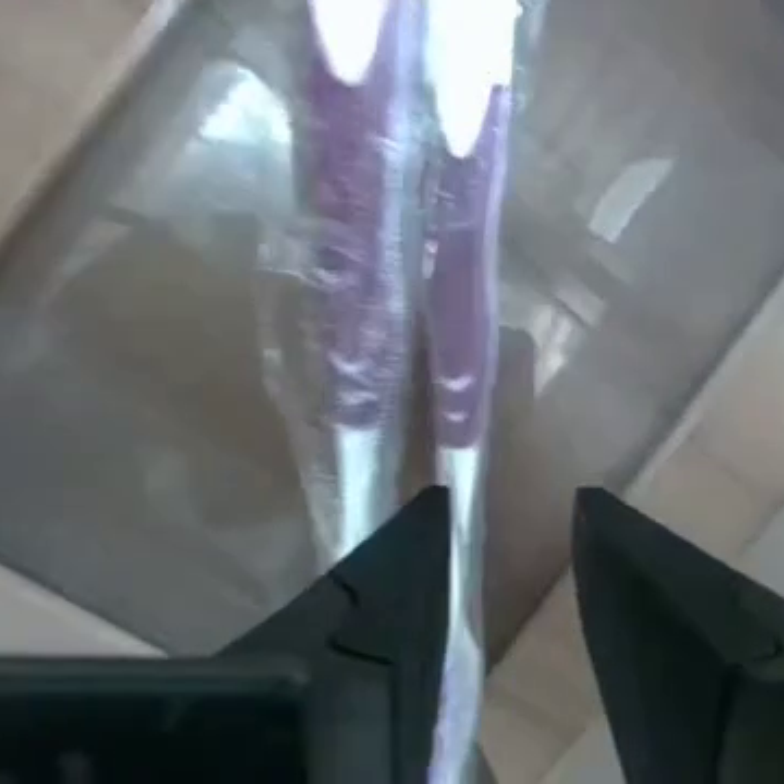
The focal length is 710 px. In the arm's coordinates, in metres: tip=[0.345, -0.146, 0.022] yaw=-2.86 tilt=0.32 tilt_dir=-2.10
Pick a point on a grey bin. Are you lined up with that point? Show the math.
Grey bin: pixel (35, 414)
Going straight down, the gripper lands at: (468, 470)
Offset right in the image ≈ -0.075 m
Offset up in the image ≈ 0.013 m
Image right, in the arm's axes = (cos(yaw), sin(yaw)) = (cos(-2.86), sin(-2.86)) = (-0.961, -0.278)
Image up, in the arm's axes = (-sin(yaw), cos(yaw)) = (0.278, -0.961)
Move = offset right · image right + offset up · image up = -0.075 · (-0.961, -0.278) + 0.013 · (0.278, -0.961) = (0.076, 0.008) m
New position = tip + move = (0.345, -0.146) + (0.076, 0.008) = (0.421, -0.138) m
Distance to move = √(0.076² + 0.008²) = 0.076 m
Lined up (within 0.02 m)? 0.076 ≥ 0.02, so no
